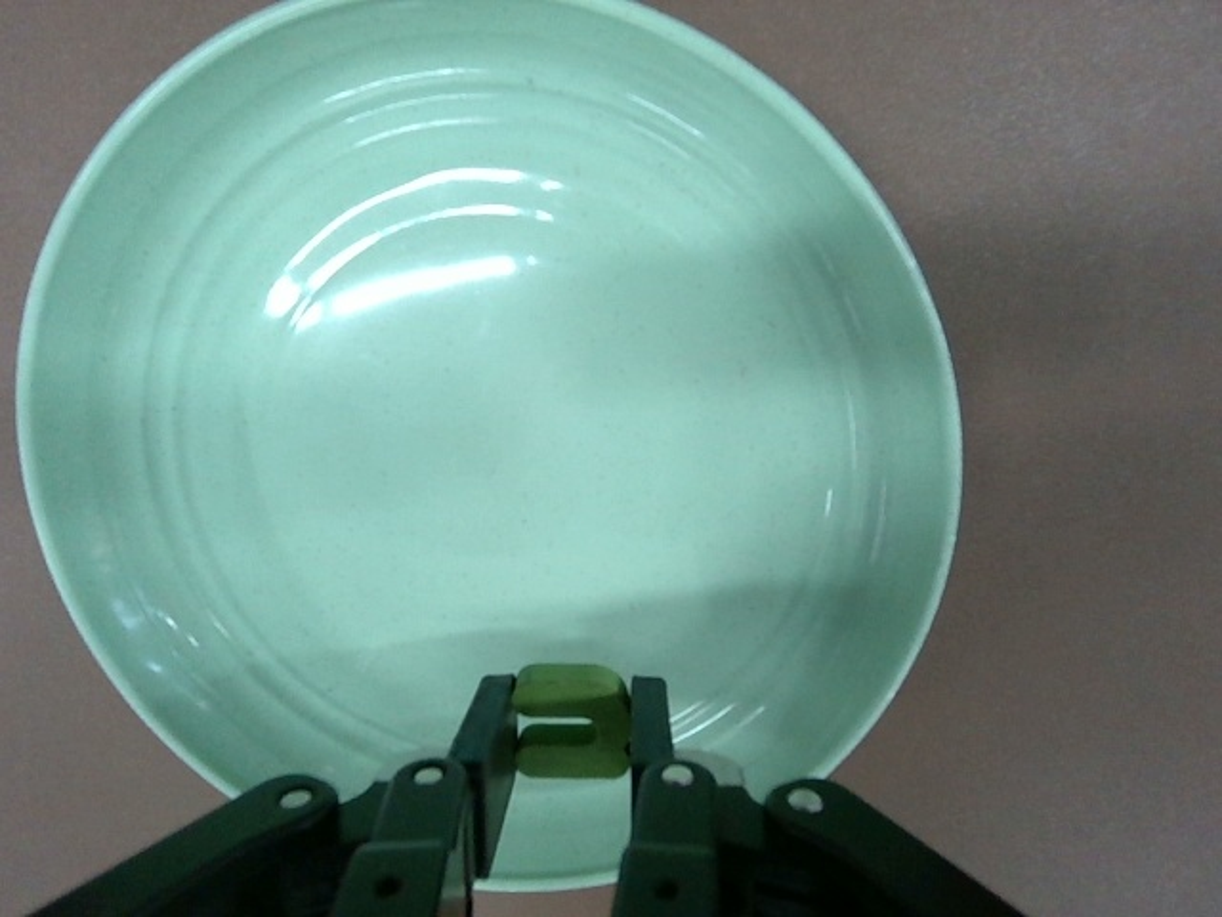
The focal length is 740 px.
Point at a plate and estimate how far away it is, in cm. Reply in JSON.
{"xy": [472, 339], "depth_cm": 17.0}
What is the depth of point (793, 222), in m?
0.148
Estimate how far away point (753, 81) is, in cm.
12.9
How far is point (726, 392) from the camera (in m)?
0.168
